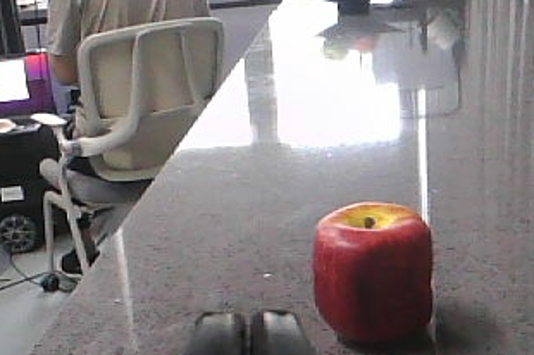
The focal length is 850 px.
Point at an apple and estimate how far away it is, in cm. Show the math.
Position in the image: (374, 247)
Edges: (372, 202), (372, 342)
Size in the image = 342 - 202 = 140 px
Actual size ≈ 7.4 cm
Depth = focal length · actual size / size in the image = 850 · 7.4 / 140 = 44.9 cm
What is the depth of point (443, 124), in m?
0.930
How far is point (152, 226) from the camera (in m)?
0.685
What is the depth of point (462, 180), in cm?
72.2
